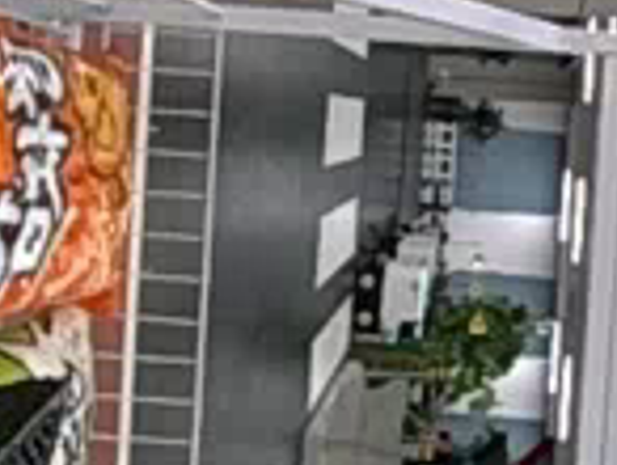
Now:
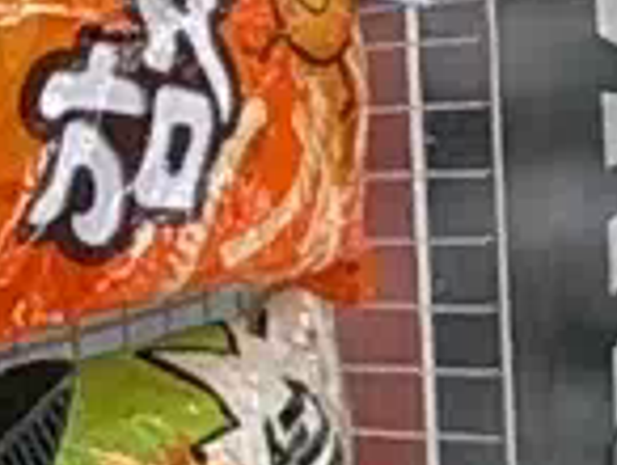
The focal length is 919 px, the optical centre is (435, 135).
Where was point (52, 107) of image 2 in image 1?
out of view
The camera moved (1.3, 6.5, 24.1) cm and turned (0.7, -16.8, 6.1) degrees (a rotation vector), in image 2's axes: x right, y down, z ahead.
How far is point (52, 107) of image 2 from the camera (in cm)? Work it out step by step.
Same point in image 1: out of view, so can't triangulate
Depth ≈ 19.7 cm
